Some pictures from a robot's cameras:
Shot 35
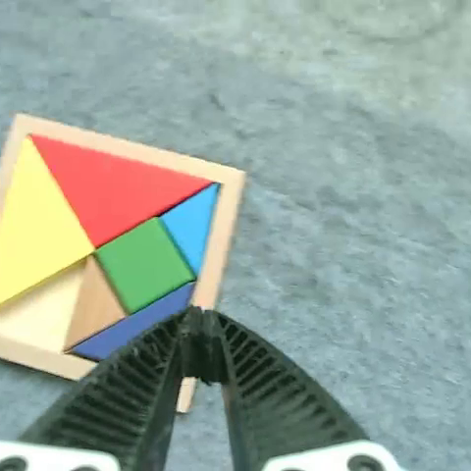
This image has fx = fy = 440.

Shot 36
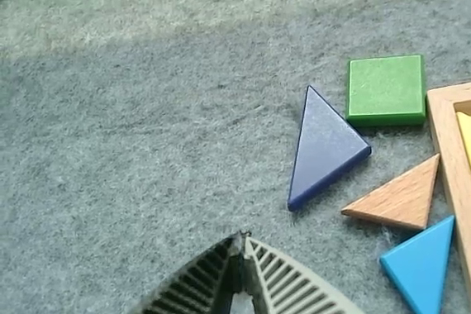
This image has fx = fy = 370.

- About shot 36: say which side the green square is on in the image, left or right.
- right
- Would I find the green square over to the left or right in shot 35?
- left
